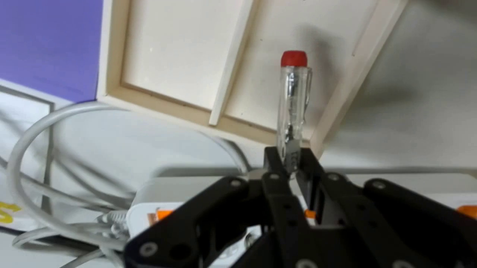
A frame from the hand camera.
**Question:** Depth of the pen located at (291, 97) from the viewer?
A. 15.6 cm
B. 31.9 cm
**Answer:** A.

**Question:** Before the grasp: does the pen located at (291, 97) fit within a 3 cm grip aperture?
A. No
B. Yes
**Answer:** B.

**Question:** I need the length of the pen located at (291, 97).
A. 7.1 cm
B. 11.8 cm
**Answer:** A.

